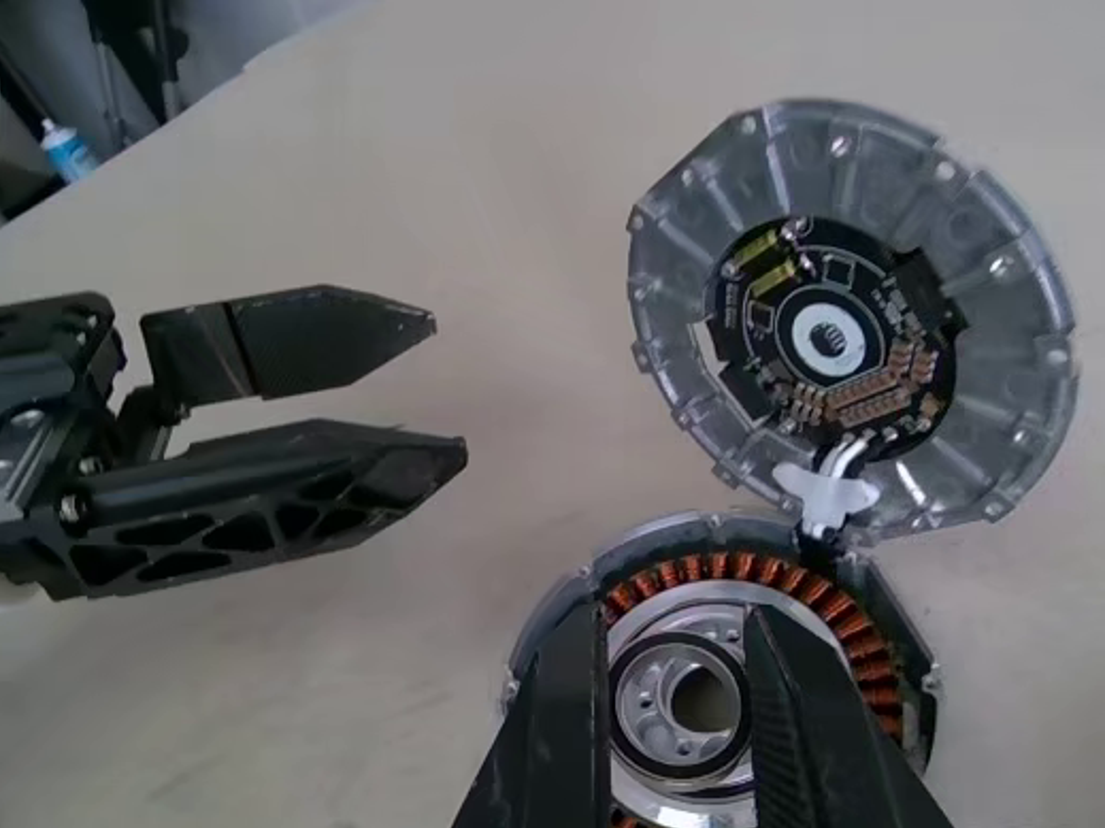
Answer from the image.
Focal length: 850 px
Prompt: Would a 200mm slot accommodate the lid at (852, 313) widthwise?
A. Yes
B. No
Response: A.

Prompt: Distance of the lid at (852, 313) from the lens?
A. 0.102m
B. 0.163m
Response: B.

